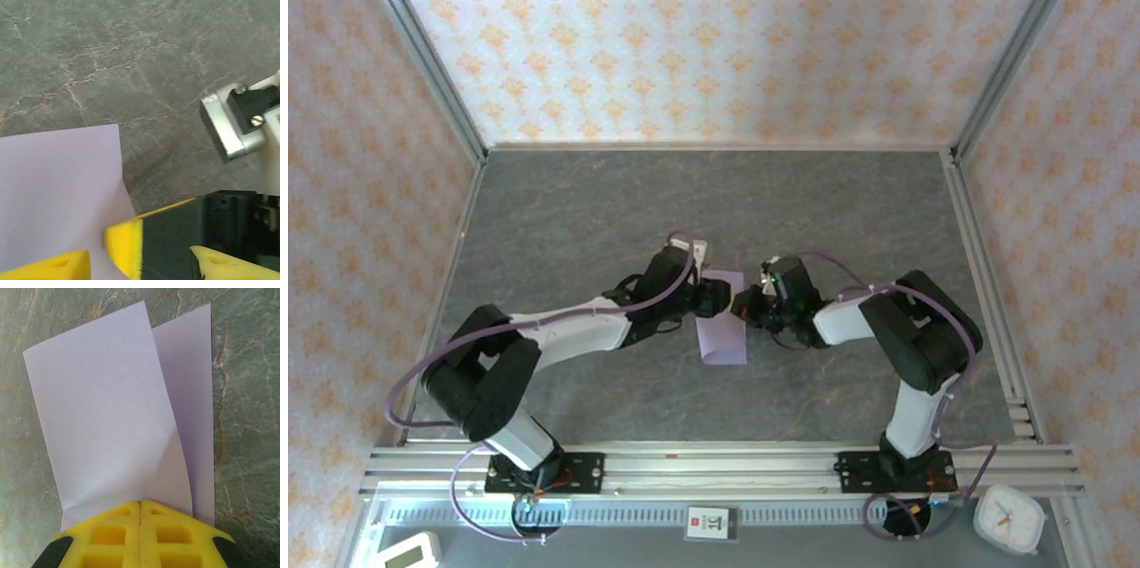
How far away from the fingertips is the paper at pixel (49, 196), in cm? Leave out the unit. 9.1
